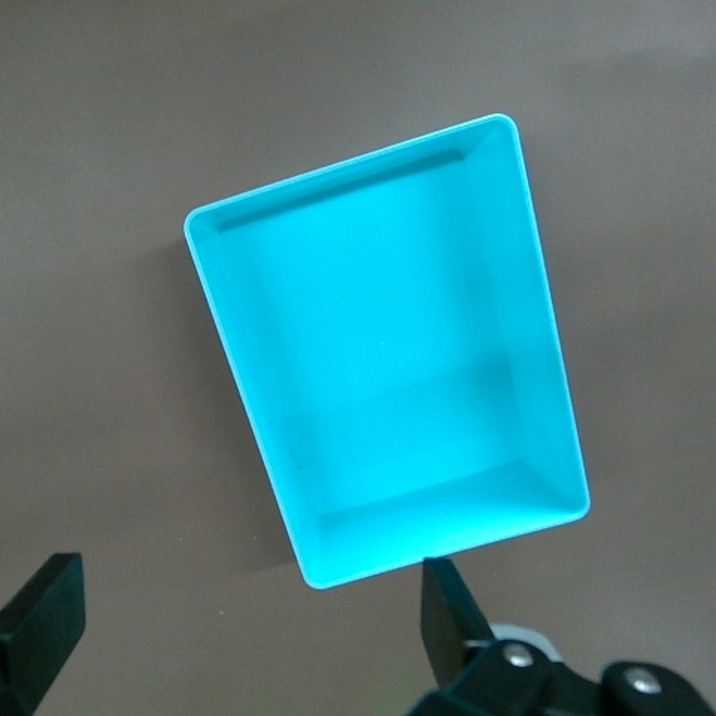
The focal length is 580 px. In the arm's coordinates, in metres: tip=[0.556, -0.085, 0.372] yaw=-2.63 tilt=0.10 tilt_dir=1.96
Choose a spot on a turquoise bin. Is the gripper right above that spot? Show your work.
Turquoise bin: at (530, 342)
Going straight down, the gripper lands at: (284, 338)
Error right in the image ≈ 0.201 m
Error up in the image ≈ 0.005 m
Image right, in the arm's axes = (cos(yaw), sin(yaw)) = (cos(-2.63), sin(-2.63)) = (-0.872, -0.490)
Image up, in the arm's axes = (-sin(yaw), cos(yaw)) = (0.490, -0.872)
Move = error right × image right + error up × image up = 0.201 × (-0.872, -0.490) + 0.005 × (0.490, -0.872) = (-0.173, -0.103) m
Target = tip + move = (0.556, -0.085) + (-0.173, -0.103) = (0.383, -0.188) m
Length of the move = √((-0.173)² + (-0.103)²) = 0.201 m
Lined up (within 0.02 m)? 0.201 ≥ 0.02, so no
